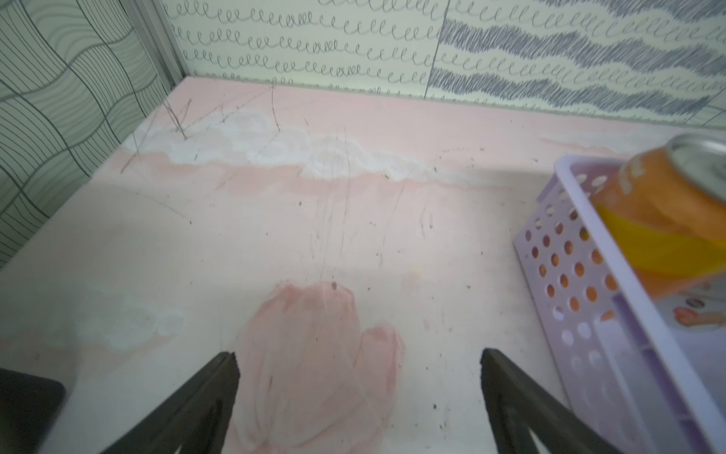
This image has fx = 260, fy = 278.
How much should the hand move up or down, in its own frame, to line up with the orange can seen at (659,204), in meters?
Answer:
0.038 m up.
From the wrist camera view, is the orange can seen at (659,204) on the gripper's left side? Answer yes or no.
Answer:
no
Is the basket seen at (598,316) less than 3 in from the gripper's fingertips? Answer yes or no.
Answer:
no
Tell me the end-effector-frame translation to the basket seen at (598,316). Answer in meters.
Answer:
0.136 m right, 0.022 m down and 0.043 m forward.
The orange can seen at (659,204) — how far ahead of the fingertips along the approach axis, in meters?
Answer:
0.054 m forward.
